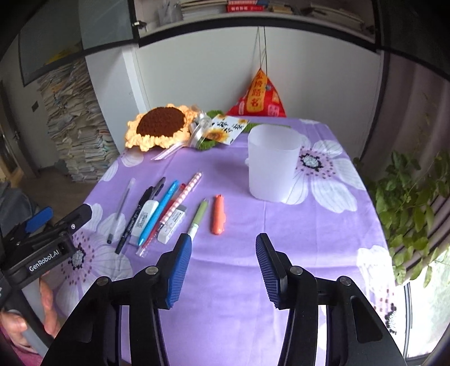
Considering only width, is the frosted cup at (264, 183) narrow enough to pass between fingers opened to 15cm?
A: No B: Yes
B
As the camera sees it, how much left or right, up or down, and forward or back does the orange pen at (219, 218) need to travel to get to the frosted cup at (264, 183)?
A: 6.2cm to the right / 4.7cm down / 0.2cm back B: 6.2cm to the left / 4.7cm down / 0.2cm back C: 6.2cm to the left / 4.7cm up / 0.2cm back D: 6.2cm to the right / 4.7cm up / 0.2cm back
D
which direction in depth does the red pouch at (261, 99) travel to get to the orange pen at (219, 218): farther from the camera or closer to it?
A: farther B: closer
B
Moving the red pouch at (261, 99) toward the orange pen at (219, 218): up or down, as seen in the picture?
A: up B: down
B
